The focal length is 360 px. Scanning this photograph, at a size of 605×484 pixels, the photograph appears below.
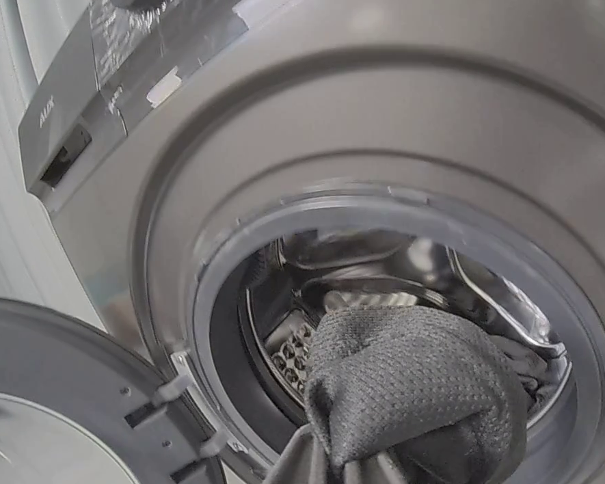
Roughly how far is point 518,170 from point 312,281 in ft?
1.575

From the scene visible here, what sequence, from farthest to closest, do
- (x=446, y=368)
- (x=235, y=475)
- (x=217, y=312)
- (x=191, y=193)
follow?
(x=235, y=475)
(x=217, y=312)
(x=191, y=193)
(x=446, y=368)

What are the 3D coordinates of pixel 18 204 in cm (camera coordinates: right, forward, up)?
(-128.9, 136.8, 16.8)

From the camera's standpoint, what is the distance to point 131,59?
211 mm

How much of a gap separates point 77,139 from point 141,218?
97 mm

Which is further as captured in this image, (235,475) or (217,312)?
(235,475)

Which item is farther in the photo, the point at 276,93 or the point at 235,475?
the point at 235,475

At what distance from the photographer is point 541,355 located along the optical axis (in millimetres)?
398

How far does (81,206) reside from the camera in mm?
315

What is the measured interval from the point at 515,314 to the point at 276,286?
368 mm

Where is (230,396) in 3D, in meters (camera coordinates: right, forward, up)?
(-0.070, 0.322, -0.147)

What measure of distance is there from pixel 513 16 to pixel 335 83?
9.0cm

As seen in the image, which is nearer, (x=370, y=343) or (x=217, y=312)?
(x=370, y=343)

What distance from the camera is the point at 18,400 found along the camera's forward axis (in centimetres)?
26.3

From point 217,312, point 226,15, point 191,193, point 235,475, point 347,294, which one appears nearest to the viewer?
point 226,15

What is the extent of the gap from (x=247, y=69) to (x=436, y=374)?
176 millimetres

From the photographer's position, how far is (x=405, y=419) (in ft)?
0.230

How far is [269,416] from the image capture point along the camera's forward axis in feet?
1.147

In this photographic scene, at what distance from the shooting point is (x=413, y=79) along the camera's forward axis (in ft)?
0.503

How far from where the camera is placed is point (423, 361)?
7.8cm

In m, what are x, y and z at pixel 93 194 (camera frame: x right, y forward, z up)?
(-0.189, 0.296, 0.042)

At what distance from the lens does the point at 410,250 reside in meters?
0.492

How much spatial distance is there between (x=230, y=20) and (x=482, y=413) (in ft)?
0.690
